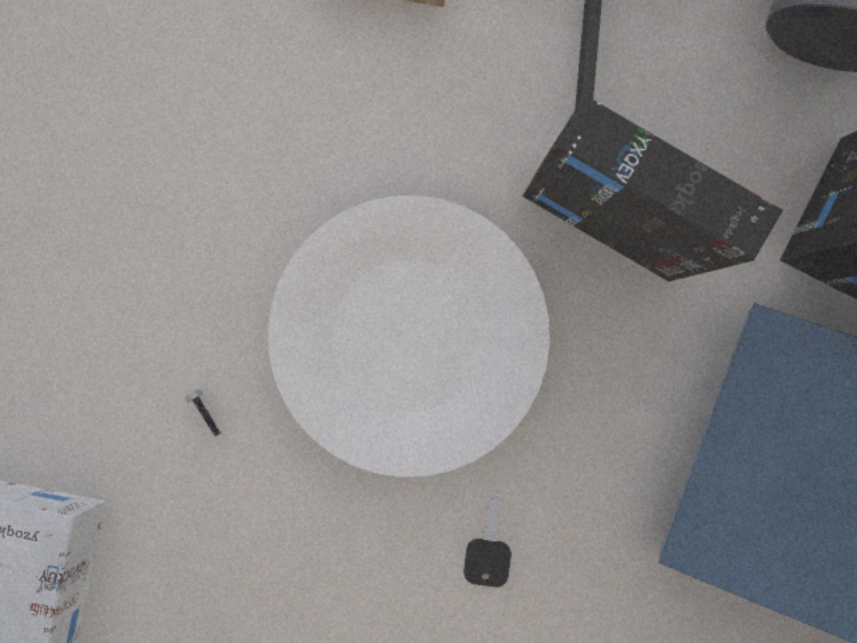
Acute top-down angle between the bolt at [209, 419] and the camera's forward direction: 32°
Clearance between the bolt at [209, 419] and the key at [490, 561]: 14 centimetres
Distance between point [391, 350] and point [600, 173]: 18 centimetres
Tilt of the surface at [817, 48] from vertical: 0°
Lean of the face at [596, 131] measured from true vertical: 90°
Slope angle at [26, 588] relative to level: 0°
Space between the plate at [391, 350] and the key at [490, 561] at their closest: 3 centimetres
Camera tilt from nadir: 1°
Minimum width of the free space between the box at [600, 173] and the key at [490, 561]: 15 centimetres
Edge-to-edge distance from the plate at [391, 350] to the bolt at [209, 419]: 4 centimetres
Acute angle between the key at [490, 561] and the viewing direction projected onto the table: 7°
